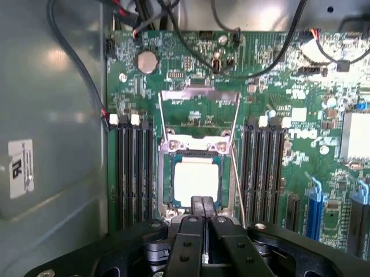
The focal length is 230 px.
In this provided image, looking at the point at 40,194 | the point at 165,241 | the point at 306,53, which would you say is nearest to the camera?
the point at 165,241

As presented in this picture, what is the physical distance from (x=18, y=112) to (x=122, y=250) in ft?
0.30

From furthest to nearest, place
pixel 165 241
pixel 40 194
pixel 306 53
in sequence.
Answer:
pixel 306 53 > pixel 40 194 > pixel 165 241

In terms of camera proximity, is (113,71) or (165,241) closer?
(165,241)

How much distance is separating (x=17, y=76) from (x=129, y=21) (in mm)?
105

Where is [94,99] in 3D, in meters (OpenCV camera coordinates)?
(-0.082, -0.038, 0.206)

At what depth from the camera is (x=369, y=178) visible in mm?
219

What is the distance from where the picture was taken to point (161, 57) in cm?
22.0

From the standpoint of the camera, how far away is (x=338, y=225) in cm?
22.6

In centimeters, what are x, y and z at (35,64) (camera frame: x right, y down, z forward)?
(-8.7, -4.5, 13.1)

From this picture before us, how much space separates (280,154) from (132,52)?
0.575ft

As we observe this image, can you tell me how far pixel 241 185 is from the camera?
0.23 meters

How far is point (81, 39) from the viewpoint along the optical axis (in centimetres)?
17.8

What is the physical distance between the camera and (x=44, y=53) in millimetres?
137

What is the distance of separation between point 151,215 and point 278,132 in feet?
0.50

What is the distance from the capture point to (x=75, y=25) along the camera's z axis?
0.17 m

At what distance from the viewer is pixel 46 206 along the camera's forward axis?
0.485ft

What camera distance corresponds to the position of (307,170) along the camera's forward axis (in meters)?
0.22

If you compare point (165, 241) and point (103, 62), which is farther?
point (103, 62)

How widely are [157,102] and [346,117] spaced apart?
180 millimetres

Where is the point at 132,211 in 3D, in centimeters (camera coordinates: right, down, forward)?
(-5.5, 7.4, 23.9)

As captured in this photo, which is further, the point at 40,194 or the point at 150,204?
the point at 150,204

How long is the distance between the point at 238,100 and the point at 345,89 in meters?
0.10
